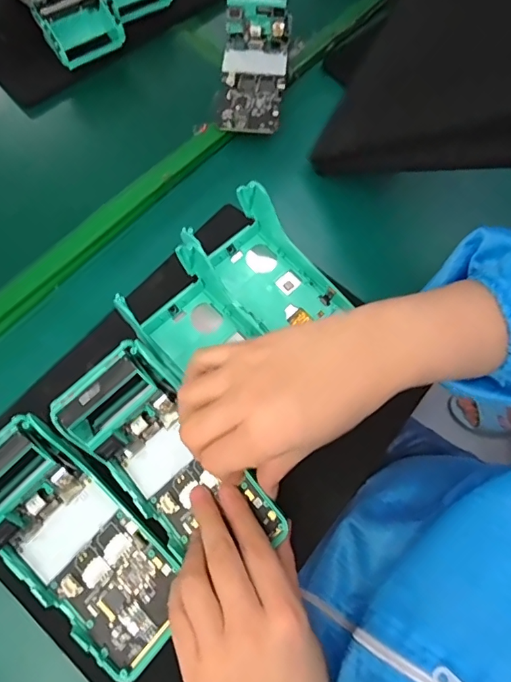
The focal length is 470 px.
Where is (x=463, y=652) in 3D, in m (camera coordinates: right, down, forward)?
(0.099, 0.149, 0.234)

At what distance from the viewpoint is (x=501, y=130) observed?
283mm

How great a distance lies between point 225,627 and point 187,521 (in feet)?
0.263

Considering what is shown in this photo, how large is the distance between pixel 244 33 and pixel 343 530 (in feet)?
1.654

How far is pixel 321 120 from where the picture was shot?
46.8 cm

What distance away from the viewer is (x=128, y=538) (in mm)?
333

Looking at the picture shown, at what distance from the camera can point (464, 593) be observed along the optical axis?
0.251 m

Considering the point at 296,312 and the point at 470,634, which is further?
the point at 296,312

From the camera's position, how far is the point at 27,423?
0.309 metres

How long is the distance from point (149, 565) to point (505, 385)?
0.910 ft

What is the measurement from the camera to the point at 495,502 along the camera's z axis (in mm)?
266

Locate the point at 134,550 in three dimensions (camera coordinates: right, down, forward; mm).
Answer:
(-85, 146, 331)

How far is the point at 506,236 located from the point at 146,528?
309 mm

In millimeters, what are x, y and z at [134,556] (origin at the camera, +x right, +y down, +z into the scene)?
(-85, 150, 330)

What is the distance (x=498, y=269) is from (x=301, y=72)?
34.2 cm

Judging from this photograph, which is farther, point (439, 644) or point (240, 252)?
point (240, 252)

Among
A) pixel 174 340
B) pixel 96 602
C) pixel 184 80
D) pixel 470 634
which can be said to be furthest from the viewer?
pixel 184 80

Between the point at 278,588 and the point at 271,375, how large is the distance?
126 mm

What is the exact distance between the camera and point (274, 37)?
0.488 metres

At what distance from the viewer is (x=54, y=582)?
0.323m

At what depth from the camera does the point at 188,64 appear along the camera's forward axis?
49.5 centimetres

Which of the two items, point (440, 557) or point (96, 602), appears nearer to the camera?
point (440, 557)

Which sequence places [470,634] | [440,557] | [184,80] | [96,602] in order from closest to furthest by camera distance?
[470,634], [440,557], [96,602], [184,80]
